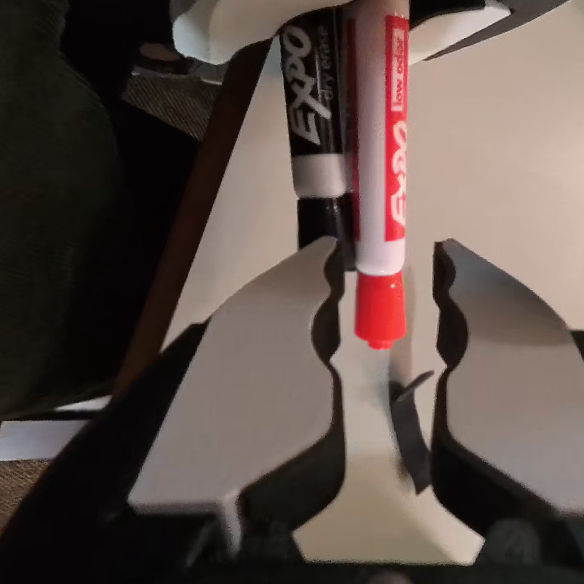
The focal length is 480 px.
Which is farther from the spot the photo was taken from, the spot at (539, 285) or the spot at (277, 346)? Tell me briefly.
The spot at (539, 285), I'd say.

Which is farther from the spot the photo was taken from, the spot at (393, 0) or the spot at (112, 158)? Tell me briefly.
The spot at (112, 158), I'd say.

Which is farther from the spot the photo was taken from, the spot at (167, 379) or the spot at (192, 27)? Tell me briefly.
The spot at (192, 27), I'd say.

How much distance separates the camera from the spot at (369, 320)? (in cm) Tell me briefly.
Roughly 16.0 cm from the viewpoint.

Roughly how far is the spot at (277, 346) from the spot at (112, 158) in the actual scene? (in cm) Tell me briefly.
About 19.9 cm, straight-line.

